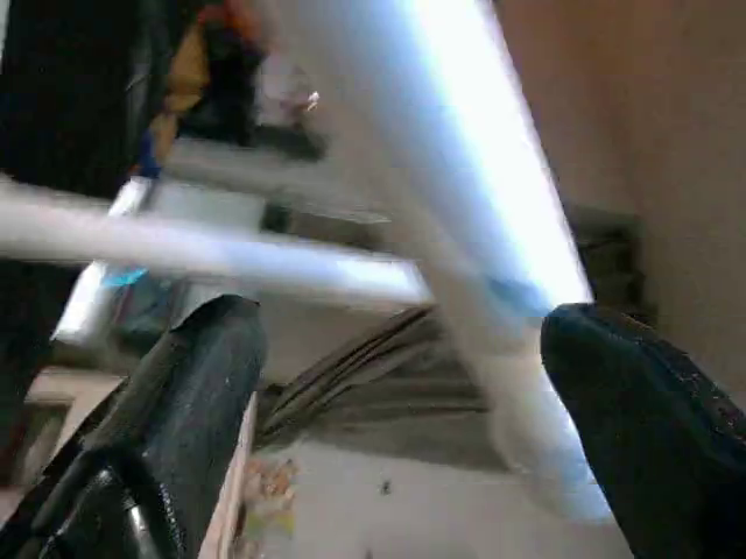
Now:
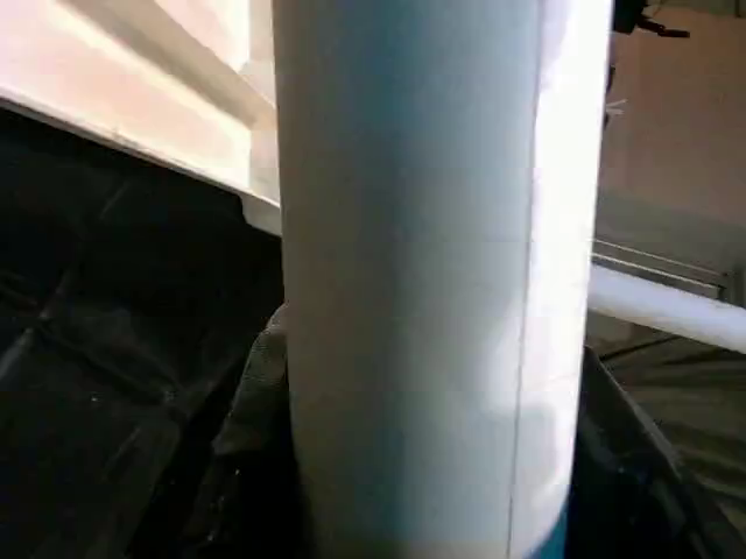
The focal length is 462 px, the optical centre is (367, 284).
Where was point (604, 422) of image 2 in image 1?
on the gripper
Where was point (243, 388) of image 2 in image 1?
on the gripper
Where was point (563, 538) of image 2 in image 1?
out of view
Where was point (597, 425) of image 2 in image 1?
on the gripper
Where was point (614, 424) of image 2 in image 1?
on the gripper
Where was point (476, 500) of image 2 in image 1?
out of view
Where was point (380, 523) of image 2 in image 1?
out of view
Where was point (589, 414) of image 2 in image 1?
on the gripper
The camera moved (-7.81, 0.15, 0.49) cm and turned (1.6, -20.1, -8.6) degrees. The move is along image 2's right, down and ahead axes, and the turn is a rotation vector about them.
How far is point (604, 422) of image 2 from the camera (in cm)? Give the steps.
Same point in image 1: it moves with the camera, so can't triangulate
Depth ≈ 6.6 cm
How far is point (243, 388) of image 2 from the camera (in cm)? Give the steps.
Same point in image 1: it moves with the camera, so can't triangulate
Depth ≈ 7.1 cm
